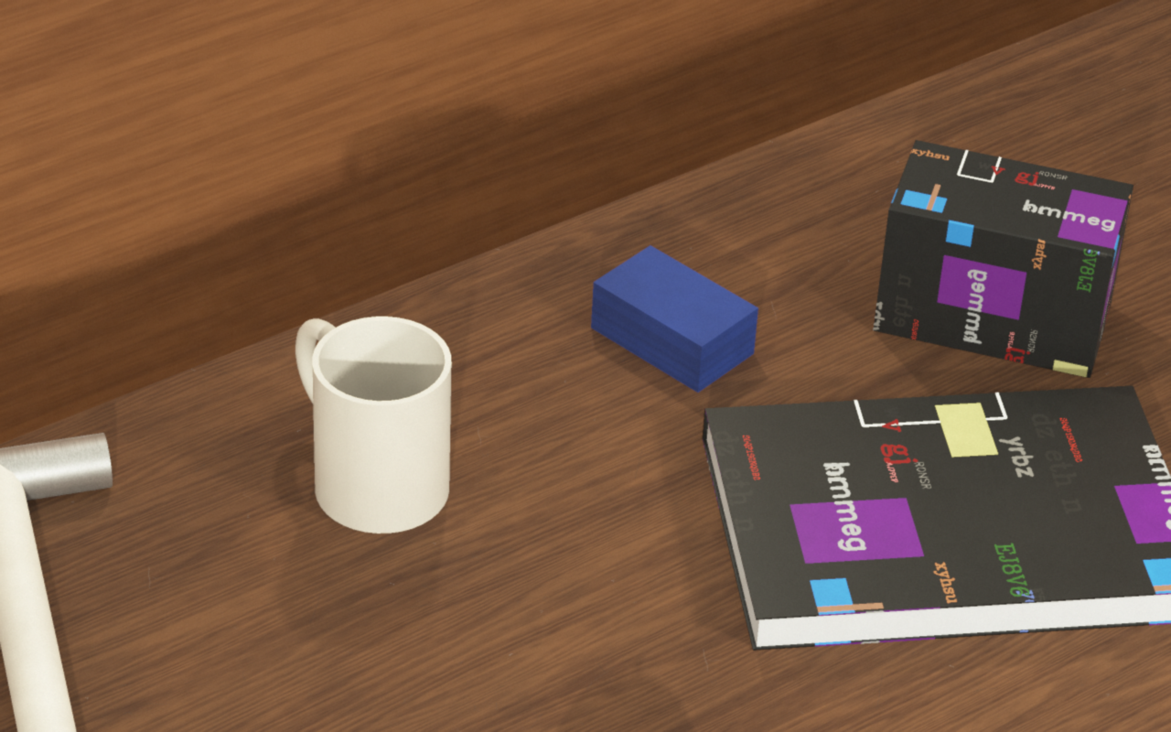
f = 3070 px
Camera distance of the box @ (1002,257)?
Approximately 157 centimetres.
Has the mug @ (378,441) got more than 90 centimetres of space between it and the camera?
Yes.
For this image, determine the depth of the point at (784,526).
Approximately 147 centimetres.
